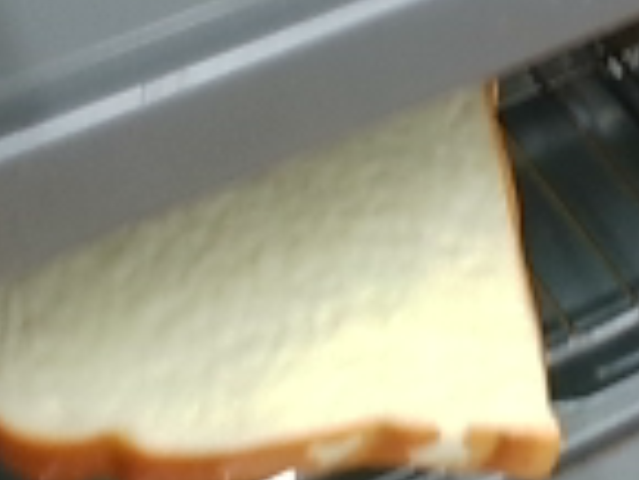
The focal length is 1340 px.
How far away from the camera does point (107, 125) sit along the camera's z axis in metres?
0.211

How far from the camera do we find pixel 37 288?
29.5cm

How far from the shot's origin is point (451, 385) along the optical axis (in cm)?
28.2

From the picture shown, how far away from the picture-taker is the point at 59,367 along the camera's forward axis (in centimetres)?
28.4

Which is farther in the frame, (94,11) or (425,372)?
(425,372)

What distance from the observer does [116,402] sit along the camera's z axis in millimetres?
280

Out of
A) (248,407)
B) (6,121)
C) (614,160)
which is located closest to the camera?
(6,121)

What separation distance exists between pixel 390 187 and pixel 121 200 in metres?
0.104

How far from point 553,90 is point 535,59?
0.177 meters

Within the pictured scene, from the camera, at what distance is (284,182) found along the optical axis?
31.1 cm

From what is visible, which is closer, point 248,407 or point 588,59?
point 248,407

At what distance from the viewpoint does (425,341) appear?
0.288m

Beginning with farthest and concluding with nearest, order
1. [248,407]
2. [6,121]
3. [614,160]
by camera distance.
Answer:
1. [614,160]
2. [248,407]
3. [6,121]

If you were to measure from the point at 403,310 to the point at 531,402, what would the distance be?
0.034 m

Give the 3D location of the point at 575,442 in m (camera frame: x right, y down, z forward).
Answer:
(0.068, 0.053, 0.352)

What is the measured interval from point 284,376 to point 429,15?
0.091 metres

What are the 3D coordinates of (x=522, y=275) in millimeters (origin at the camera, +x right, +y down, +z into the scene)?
(45, 8, 299)

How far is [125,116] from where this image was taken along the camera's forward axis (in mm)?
211

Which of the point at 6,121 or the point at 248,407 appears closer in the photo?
the point at 6,121

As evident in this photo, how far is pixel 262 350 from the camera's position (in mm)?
286

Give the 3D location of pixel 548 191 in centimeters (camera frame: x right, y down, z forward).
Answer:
(6.8, -1.4, 39.7)

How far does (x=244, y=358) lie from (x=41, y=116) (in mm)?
92
